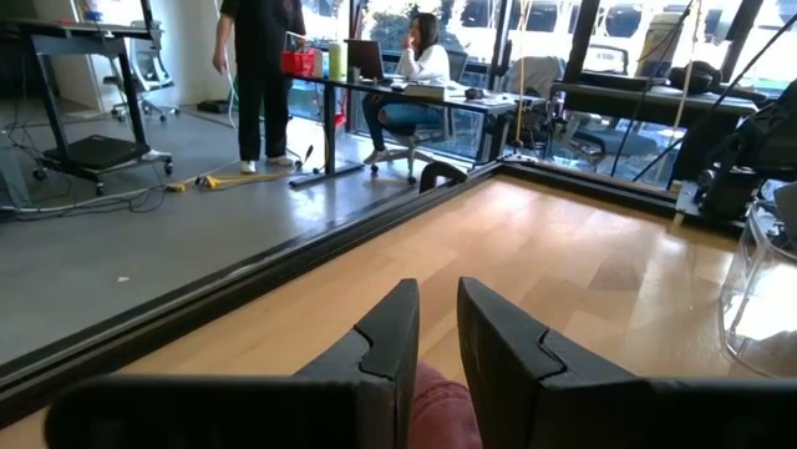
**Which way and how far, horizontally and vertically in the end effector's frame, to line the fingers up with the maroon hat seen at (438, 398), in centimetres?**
Move 1.1 centimetres right and 12.0 centimetres down.

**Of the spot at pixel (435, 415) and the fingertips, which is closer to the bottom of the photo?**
The spot at pixel (435, 415) is closer to the bottom edge than the fingertips.

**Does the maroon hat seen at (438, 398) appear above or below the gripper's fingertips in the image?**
The maroon hat seen at (438, 398) appears below the gripper's fingertips in the image.

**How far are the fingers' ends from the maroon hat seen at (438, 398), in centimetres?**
The gap is 15.2 centimetres.

